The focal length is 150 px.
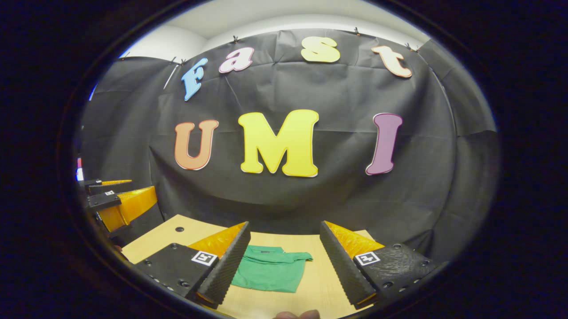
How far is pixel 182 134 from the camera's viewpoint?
639 millimetres

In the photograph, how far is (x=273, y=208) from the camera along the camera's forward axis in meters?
0.630

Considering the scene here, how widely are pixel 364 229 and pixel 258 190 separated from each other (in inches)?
23.77

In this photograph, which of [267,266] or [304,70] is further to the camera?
[304,70]

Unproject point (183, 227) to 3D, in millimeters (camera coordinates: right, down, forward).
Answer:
(-533, 386, 528)

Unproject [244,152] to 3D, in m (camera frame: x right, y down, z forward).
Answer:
(-0.181, -0.057, 0.616)

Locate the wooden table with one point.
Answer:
(315, 283)

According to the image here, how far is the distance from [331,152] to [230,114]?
510mm

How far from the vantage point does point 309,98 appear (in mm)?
543

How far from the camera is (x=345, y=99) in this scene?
0.519 meters

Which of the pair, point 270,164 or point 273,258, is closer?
point 273,258

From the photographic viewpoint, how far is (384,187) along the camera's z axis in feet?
1.762

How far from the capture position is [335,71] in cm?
51.7

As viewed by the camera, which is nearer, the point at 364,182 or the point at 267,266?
the point at 267,266

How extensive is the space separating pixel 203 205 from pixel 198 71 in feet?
3.265

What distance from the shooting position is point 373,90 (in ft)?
1.597

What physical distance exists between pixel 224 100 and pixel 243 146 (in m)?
0.308

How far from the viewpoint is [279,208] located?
0.625 meters
